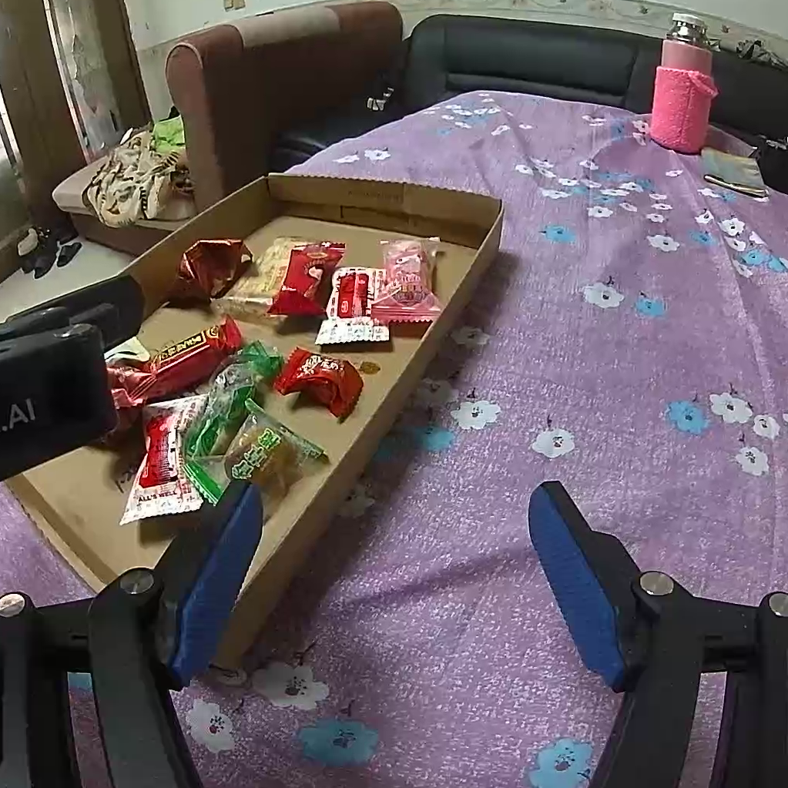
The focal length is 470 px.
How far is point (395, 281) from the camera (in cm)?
25.7
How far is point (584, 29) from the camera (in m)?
1.189
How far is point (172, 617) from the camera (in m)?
0.066
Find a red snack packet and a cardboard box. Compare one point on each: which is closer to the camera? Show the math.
Red snack packet: at (330, 380), depth: about 21.4 cm
Cardboard box: at (74, 495), depth: about 18.9 cm
Compare the depths: 18.9 < 21.4
Closer to the camera: cardboard box
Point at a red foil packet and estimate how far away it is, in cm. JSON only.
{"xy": [407, 300], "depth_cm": 25.1}
